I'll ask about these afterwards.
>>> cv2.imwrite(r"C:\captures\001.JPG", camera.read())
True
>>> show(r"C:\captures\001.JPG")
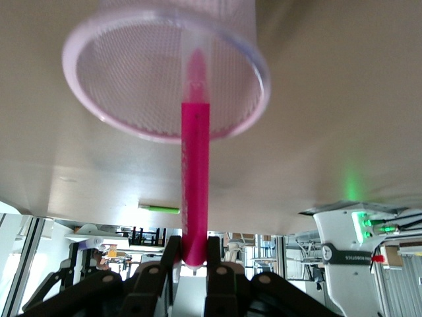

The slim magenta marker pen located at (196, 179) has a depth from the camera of 5.1 inches.
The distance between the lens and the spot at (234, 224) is 41.2 inches.
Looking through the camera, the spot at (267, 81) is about 4.3 inches away.
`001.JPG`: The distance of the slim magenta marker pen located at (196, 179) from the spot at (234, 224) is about 37.7 inches.
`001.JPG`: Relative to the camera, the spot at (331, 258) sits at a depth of 25.6 inches.
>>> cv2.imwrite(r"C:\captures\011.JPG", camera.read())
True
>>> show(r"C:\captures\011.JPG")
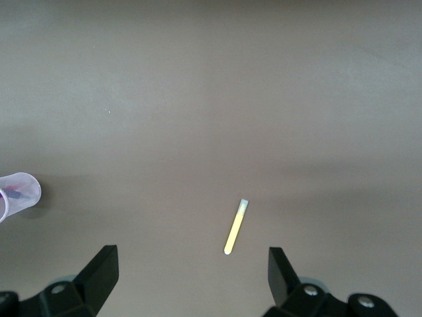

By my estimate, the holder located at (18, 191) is 20.2 inches from the camera.
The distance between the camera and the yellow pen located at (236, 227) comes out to 22.4 inches.
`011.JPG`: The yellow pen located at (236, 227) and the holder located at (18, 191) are 18.1 inches apart.
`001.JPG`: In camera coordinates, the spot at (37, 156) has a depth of 17.5 inches.
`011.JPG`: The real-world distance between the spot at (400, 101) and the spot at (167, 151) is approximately 19.6 inches.
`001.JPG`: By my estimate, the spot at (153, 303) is 3.5 inches from the camera.
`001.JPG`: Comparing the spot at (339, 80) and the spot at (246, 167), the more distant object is the spot at (246, 167).
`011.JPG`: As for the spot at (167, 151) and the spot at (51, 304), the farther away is the spot at (167, 151).
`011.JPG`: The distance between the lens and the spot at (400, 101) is 20.7 inches.
